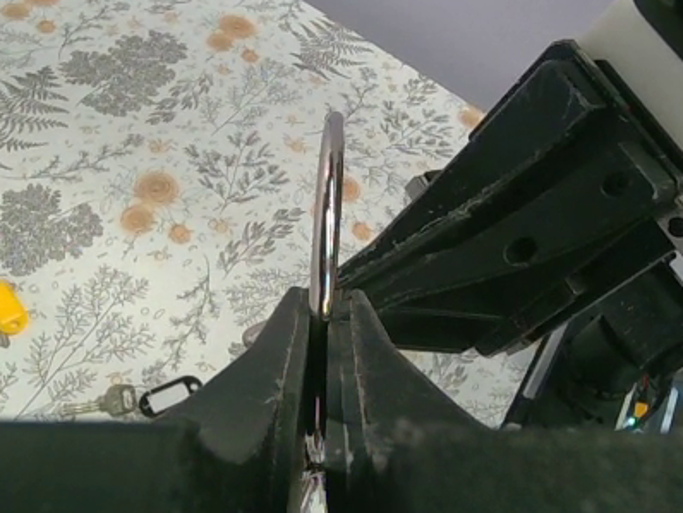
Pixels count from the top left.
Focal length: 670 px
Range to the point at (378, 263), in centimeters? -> 21.0
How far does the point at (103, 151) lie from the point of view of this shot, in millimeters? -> 619
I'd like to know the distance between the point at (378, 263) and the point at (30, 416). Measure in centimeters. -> 36.2
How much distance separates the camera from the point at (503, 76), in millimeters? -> 836
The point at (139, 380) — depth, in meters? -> 0.501
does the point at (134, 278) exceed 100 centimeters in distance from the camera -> nope
